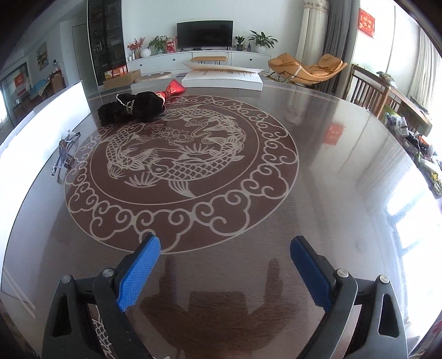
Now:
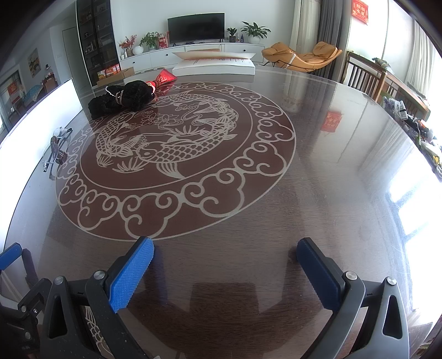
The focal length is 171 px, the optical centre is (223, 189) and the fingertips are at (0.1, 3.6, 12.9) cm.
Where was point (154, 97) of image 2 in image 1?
[163, 110]
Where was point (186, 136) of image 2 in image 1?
[196, 154]
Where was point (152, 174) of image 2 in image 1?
[165, 191]
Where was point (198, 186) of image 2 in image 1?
[208, 206]
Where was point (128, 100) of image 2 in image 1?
[139, 112]
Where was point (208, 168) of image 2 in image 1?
[217, 189]
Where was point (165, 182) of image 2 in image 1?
[177, 200]
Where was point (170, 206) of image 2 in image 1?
[182, 223]
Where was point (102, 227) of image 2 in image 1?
[115, 238]
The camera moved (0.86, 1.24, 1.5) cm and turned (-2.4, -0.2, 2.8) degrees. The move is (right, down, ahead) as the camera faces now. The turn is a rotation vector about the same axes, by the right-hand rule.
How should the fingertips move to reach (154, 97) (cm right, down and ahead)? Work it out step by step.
Match in image 1: (163, 110)
Lens distortion: too large to triangulate
Estimated depth ≈ 24.6 cm
Right of the camera ≈ -12.0 cm
Down from the camera ≈ -15.9 cm
From the fingertips = (right, down, depth) − fingertips = (-12.0, -15.9, 24.6) − (0.1, 3.6, 12.9) = (-12.1, -19.5, 11.7) cm
If I closed now, would that point be between the fingertips? no
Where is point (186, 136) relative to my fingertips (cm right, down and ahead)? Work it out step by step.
Match in image 1: (196, 154)
Lens distortion: too large to triangulate
Estimated depth ≈ 19.0 cm
Right of the camera ≈ -4.4 cm
Down from the camera ≈ -6.3 cm
From the fingertips = (right, down, depth) − fingertips = (-4.4, -6.3, 19.0) − (0.1, 3.6, 12.9) = (-4.5, -9.9, 6.1) cm
If I closed now, would that point be between the fingertips? no
